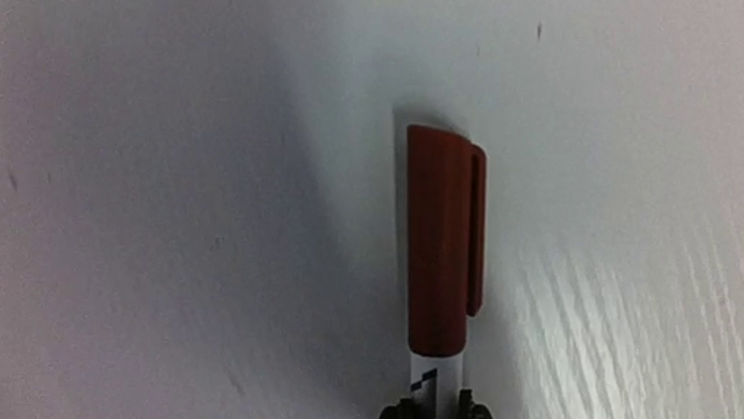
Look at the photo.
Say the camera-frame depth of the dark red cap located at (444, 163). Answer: ~8.8 centimeters
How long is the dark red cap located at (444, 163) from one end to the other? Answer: ~4.1 centimeters
